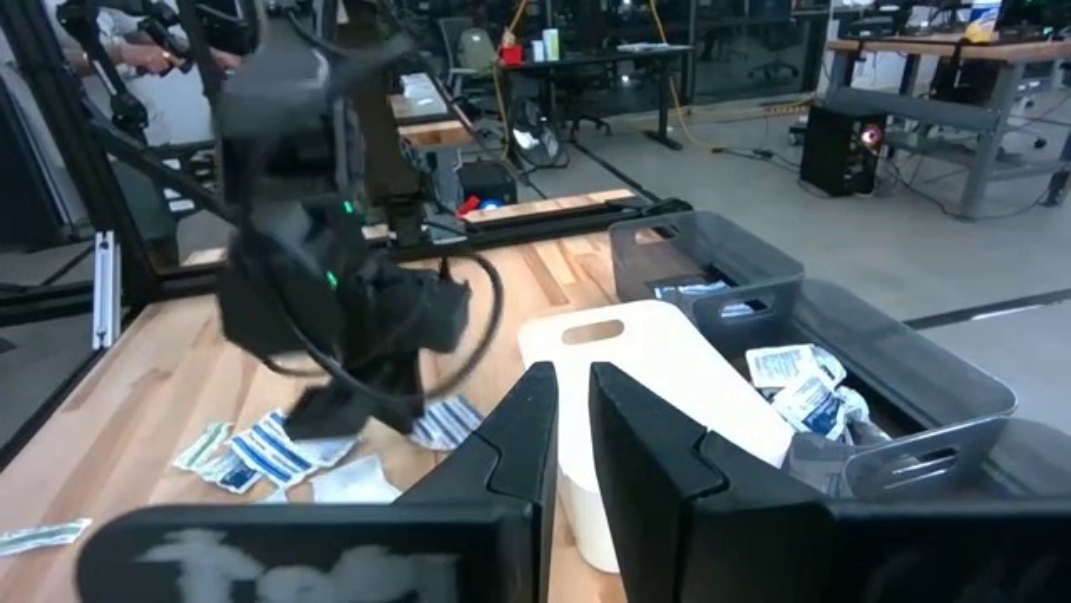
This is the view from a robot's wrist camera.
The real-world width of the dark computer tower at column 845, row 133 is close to 1.3 ft.
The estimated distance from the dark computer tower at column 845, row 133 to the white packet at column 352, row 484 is 10.8 ft.
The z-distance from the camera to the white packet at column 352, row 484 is 1.3 ft.
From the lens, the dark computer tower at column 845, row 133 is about 9.6 ft away.
